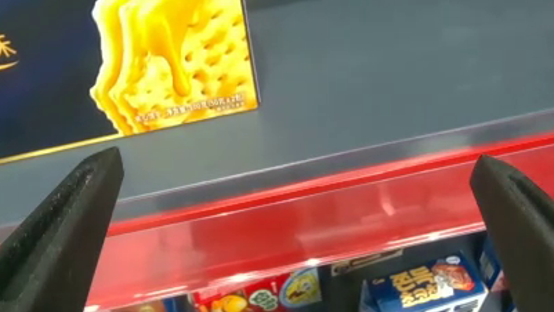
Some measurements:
Q1. Quick one: depth of the spot at pixel (x=540, y=49)?
1. 0.114 m 2. 0.241 m
A1. 2.

Q2. Distance of the spot at pixel (x=510, y=89) from the lens?
1. 0.223 m 2. 0.102 m
A2. 1.

Q3. What depth would a depth sensor at the camera report for the spot at pixel (x=531, y=76)?
1. 0.119 m 2. 0.228 m 3. 0.062 m 4. 0.435 m
A3. 2.

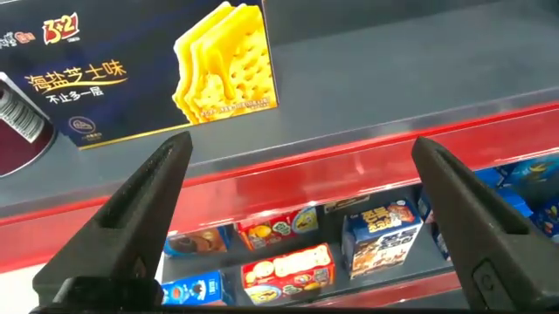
Q4. Quick one: depth of the spot at pixel (x=507, y=280)?
1. 0.048 m 2. 0.158 m 3. 0.072 m 4. 0.106 m
A4. 3.

Q5. Distance of the spot at pixel (x=62, y=275) from the lens?
1. 0.043 m 2. 0.066 m
A5. 2.

Q6. What depth would a depth sensor at the camera report for the spot at pixel (x=129, y=206)?
1. 0.086 m 2. 0.028 m 3. 0.049 m
A6. 1.

